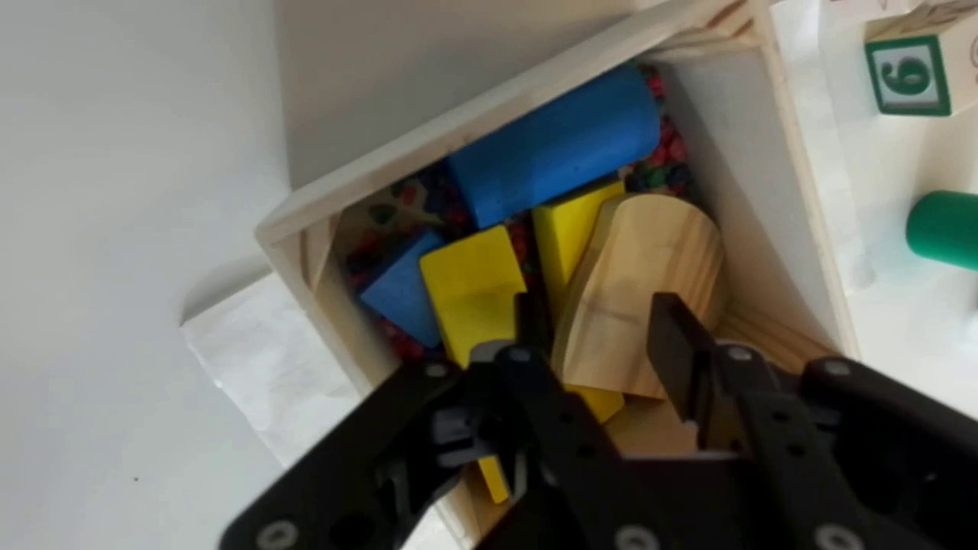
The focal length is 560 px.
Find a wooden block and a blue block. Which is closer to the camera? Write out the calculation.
Wooden block: at (653, 253), depth ≈ 18.5 cm
Blue block: at (589, 132), depth ≈ 16.2 cm
Compare the depths: 16.2 < 18.5
Closer: blue block
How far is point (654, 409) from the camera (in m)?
0.208
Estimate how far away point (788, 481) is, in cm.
7.9
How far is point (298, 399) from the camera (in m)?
0.203
